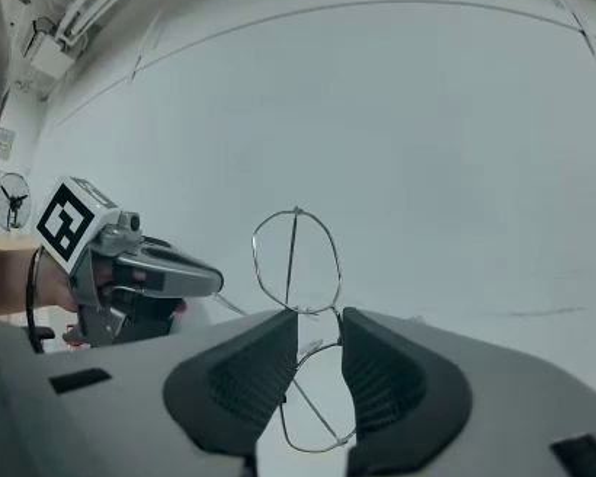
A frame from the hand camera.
camera-to-surface at [266, 127] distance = 0.655 m
camera depth of the surface at [342, 204] = 0.572 m
the surface at [516, 291] z distance from camera = 0.404 m
